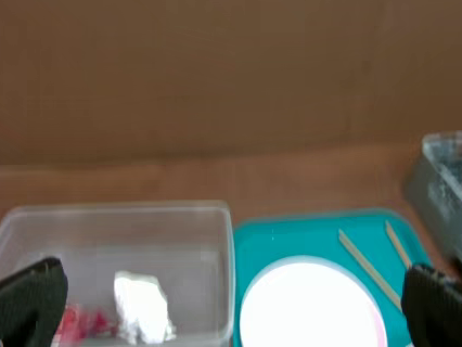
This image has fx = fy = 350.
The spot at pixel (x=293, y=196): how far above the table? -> 0.0 cm
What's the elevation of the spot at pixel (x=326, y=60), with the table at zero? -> 20.3 cm
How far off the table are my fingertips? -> 41.0 cm
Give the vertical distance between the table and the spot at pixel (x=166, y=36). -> 26.0 cm
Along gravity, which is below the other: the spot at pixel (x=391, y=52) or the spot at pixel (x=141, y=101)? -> the spot at pixel (x=141, y=101)
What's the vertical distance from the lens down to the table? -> 50.0 cm
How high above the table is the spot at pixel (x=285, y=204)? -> 0.0 cm
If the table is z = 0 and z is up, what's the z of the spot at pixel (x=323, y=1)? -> 30.4 cm
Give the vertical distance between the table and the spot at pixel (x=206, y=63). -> 20.9 cm
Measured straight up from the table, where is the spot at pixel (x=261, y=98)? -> 13.3 cm
